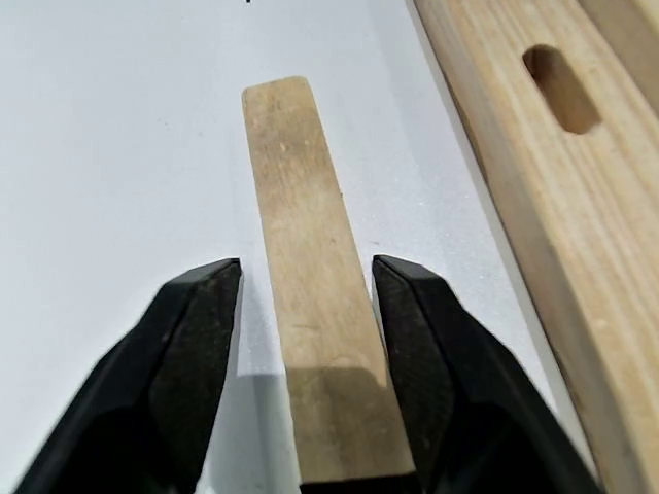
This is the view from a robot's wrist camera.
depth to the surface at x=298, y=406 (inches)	3.0
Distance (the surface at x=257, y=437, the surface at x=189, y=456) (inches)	1.1
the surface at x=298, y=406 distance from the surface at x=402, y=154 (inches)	3.6
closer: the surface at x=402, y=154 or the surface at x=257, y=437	surface at x=257, y=437
